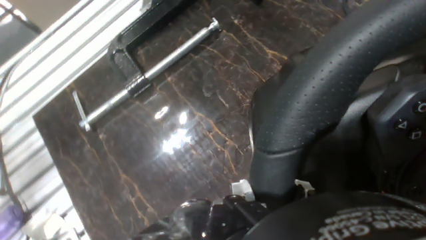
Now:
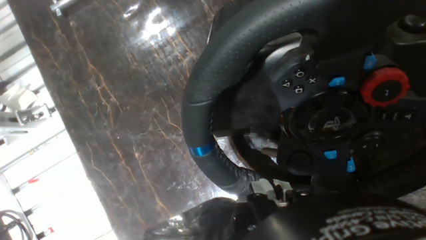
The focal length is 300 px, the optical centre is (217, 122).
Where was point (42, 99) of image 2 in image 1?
[70, 223]
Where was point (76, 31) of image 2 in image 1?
[106, 142]
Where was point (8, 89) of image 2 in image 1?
[33, 217]
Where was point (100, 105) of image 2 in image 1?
[136, 219]
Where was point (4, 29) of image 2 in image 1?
[32, 155]
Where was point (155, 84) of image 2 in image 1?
[196, 183]
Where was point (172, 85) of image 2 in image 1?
[215, 180]
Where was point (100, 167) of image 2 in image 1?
out of view
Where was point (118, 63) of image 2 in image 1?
[153, 168]
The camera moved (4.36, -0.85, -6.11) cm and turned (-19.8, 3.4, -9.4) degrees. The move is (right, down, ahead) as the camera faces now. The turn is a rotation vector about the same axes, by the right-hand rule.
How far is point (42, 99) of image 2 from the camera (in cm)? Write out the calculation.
Same point in image 1: (70, 223)
Lens distortion: small
Without the rotation = (70, 223) rotated by (19.8, -3.4, 9.4) degrees = (48, 91)
Parallax in y = 91 - 99 = -8 px, too small to triangulate
Depth: about 52.2 cm
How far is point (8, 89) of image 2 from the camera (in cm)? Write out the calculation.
Same point in image 1: (33, 217)
Lens distortion: small
Without the rotation = (33, 217) rotated by (19.8, -3.4, 9.4) degrees = (9, 80)
Parallax in y = 80 - 89 = -9 px, too small to triangulate
Depth: about 51.2 cm
